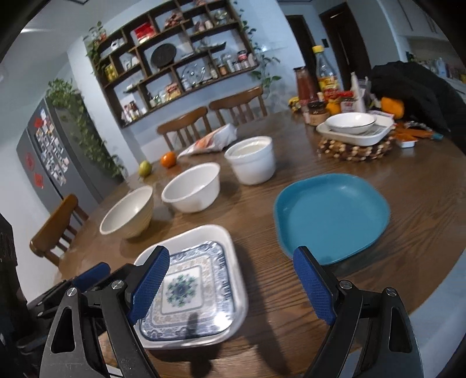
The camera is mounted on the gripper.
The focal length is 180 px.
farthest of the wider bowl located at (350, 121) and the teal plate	the wider bowl
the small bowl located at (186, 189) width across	0.087 meters
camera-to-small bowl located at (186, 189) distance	0.348 meters
